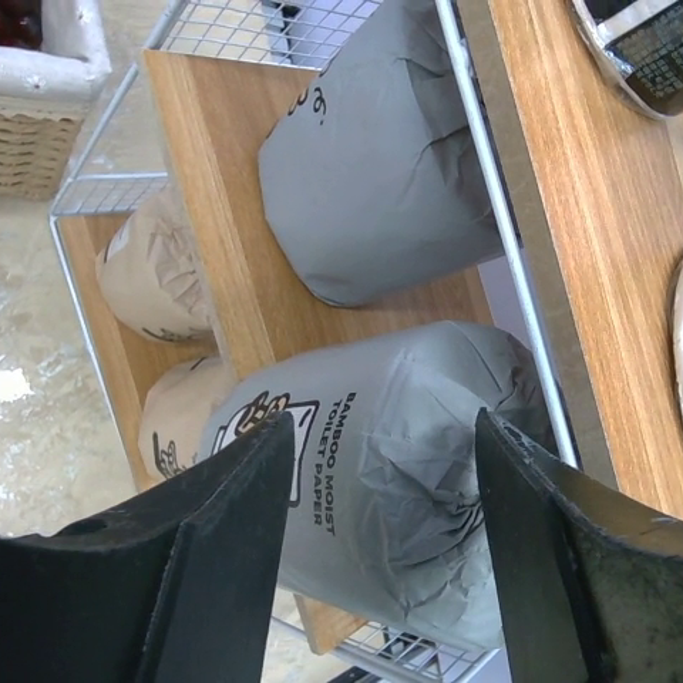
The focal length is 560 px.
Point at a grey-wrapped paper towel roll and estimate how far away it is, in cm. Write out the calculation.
Pixel: (379, 207)
Endpoints: (335, 56), (400, 289)
Span in the image = sqrt((400 - 335)**2 + (289 - 56)**2) = 242 px
Real span ~ 10.0 cm
Depth = focal length * real span / span in the image = 560 * 10.0 / 242 = 23.1 cm
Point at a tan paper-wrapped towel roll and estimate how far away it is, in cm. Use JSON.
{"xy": [147, 273], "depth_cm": 36.6}
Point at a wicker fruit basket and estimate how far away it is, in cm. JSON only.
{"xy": [4, 110], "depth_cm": 30.0}
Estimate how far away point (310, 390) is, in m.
0.18
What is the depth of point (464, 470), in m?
0.15
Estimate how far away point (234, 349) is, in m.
0.26
